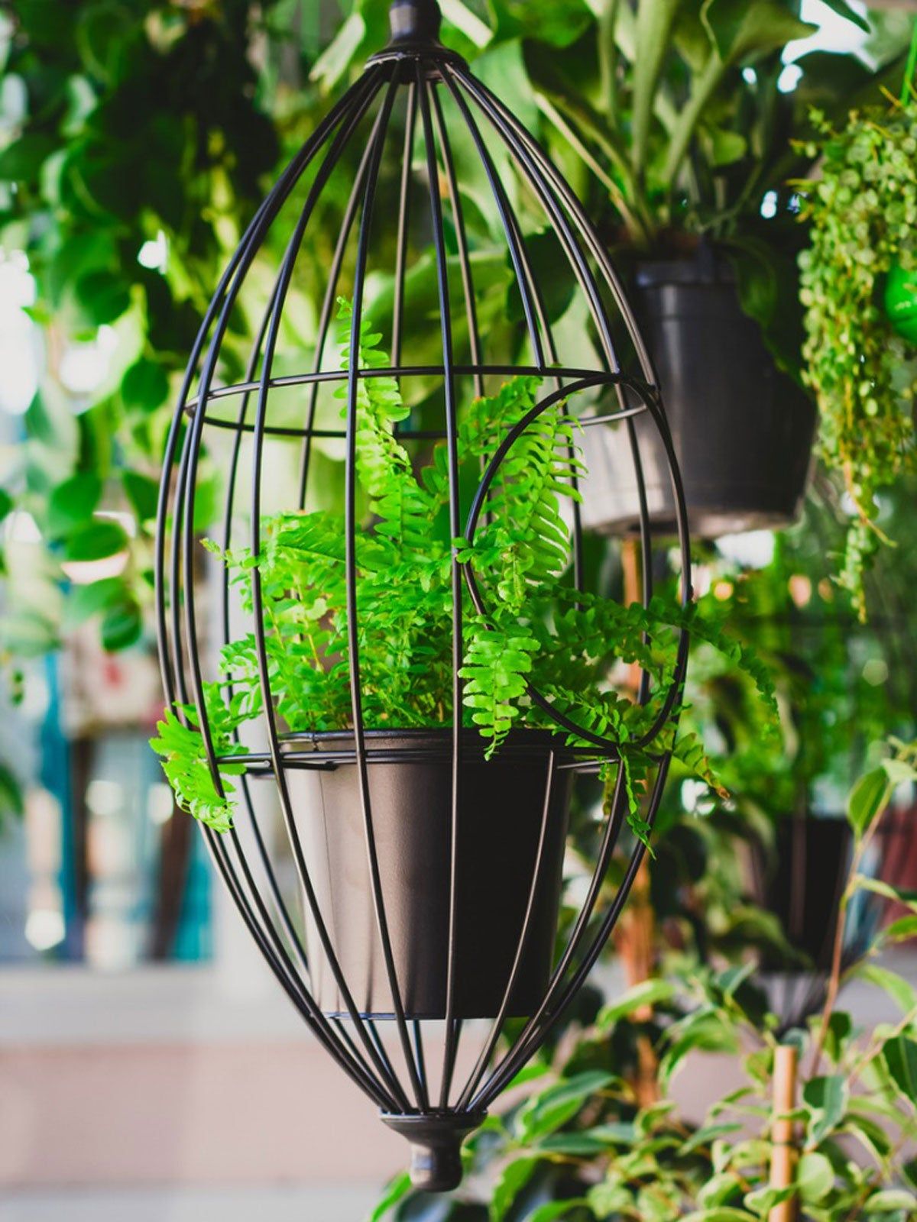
The segment joining the pot rim at <434, 745> and the black hanging pot at <427, 869> has a length of 55 mm.
The hanging planter at <708, 413> measures 161 mm across.
The real-world width of the black hanging pot at <427, 869> is close to 125 mm.
Based on the photo, the length of the pot rim at <434, 745> is estimated at 141 mm.
The true width of the potted plant at <422, 698> is 263 mm.
